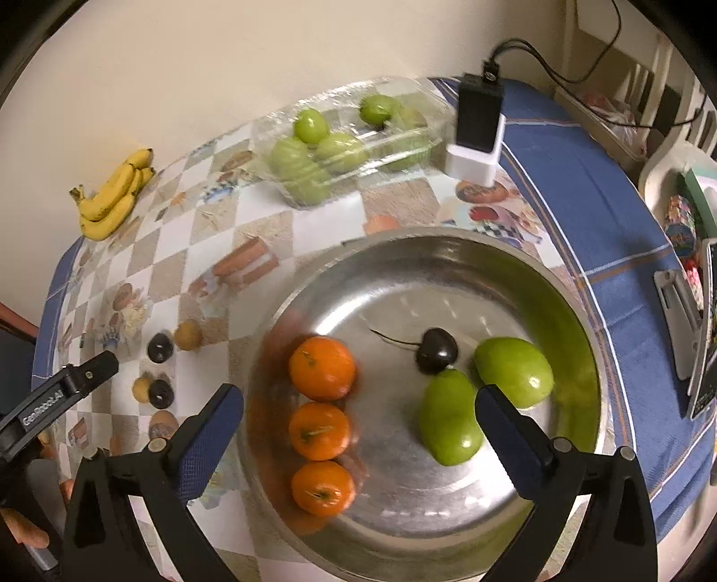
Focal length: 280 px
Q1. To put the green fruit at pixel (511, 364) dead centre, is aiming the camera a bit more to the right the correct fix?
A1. yes

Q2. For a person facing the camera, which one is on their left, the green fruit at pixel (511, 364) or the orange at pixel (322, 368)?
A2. the green fruit

